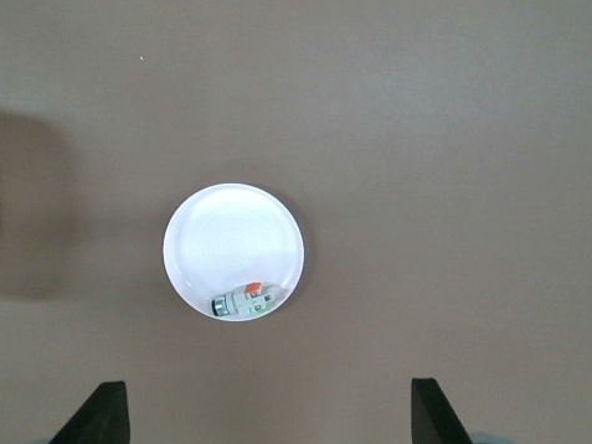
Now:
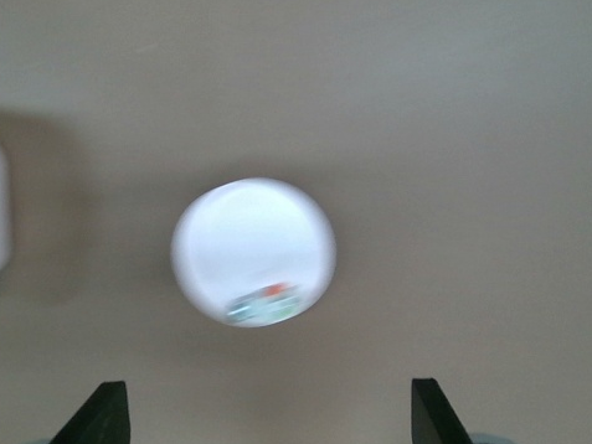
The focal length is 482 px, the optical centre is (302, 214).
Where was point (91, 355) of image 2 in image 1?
[66, 354]
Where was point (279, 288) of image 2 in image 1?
[256, 286]
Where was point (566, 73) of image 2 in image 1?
[517, 97]
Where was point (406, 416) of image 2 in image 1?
[373, 412]
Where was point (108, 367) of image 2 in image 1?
[87, 366]
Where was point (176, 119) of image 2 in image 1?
[164, 125]
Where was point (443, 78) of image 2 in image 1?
[411, 97]
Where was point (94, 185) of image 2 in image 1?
[80, 185]
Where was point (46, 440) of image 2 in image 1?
on the gripper
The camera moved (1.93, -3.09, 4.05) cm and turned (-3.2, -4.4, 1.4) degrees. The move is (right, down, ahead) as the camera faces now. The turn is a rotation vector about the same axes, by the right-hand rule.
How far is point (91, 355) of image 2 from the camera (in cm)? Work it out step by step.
Same point in image 1: (66, 354)
Lens distortion: small
With the camera's turn undone = (66, 354) rotated by (3.2, 4.4, -1.4) degrees = (116, 326)
Parallax in y = 326 - 355 = -29 px
Pixels from centre = 326 - 214 = 112 px
Depth = (focal length · move down - pixels from centre · move ahead) / parallax = (482 · (-3.09) - 112 · 4.05) / (-29) = (-1489.38 - 453.6) / (-29) = -1942.98 / (-29) = 67.0 cm
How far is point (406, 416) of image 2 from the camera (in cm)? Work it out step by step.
Same point in image 1: (373, 412)
Lens distortion: small
With the camera's turn undone = (373, 412) rotated by (3.2, 4.4, -1.4) degrees = (414, 382)
Parallax in y = 382 - 416 = -34 px
Pixels from centre = 382 - 214 = 168 px
Depth = (focal length · move down - pixels from centre · move ahead) / parallax = (482 · (-3.09) - 168 · 4.05) / (-34) = (-1489.38 - 680.4) / (-34) = -2169.78 / (-34) = 63.8 cm
